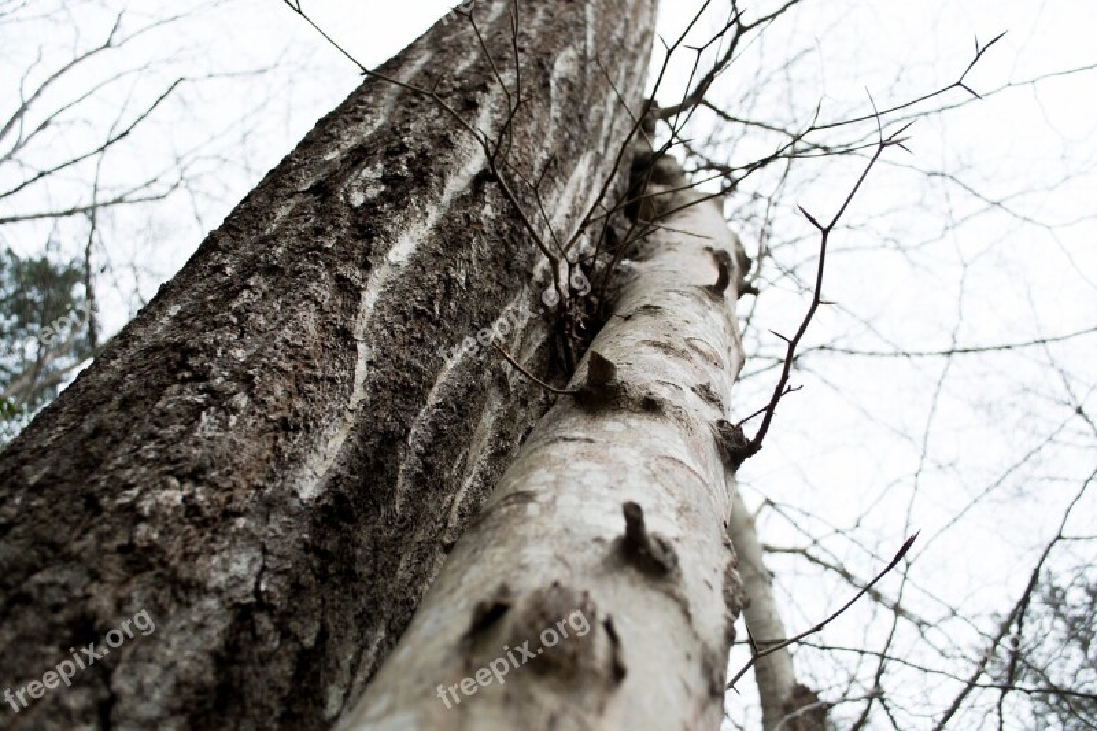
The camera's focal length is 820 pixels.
(1) The surface at 344,624 or the knot on trunk located at 646,545, which one's closer?
Solution: knot on trunk located at 646,545
(2) Is the surface at 96,593 located more distant from the camera compared to the surface at 395,410? Write 1 for yes and 0 for no.
Solution: 0
(3) Along the viewing direction, how far away is the surface at 122,556 (cm)? Digits only.
Solution: 37.3
